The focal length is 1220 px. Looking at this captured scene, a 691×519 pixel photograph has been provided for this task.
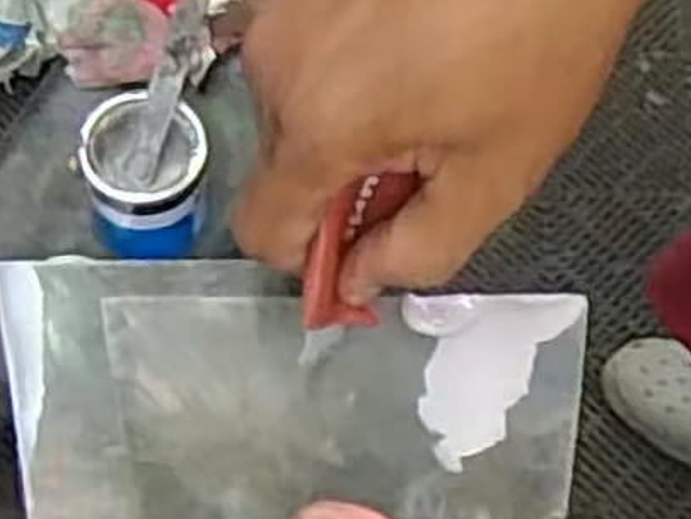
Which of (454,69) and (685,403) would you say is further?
(685,403)

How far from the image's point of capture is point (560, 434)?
374 millimetres

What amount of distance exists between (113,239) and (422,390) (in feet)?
2.412

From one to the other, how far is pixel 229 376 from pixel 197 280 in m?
0.048

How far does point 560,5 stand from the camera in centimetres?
30.8

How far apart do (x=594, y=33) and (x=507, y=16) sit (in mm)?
24

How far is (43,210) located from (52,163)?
1.80 inches

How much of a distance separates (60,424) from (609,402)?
42.22 inches

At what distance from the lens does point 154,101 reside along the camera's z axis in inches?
40.09

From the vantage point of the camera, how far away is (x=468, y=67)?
305 millimetres

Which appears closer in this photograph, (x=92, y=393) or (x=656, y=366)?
(x=92, y=393)

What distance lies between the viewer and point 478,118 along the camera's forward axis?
313mm

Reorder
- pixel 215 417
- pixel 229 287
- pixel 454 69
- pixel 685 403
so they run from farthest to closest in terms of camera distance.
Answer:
pixel 685 403
pixel 229 287
pixel 215 417
pixel 454 69

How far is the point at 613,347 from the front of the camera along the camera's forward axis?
1444mm

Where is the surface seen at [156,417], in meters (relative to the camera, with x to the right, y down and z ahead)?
(-0.056, 0.047, 0.361)

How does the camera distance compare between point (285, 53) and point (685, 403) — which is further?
point (685, 403)

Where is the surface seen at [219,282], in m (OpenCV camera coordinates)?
(-0.042, 0.008, 0.401)

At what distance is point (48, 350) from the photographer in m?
0.395

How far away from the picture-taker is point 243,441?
362 millimetres

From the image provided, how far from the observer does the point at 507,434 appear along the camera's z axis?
1.226ft

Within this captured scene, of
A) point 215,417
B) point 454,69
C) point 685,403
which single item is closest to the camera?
point 454,69

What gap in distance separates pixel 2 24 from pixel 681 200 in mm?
844

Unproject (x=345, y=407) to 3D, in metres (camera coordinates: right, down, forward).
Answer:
(0.000, 0.044, 0.369)
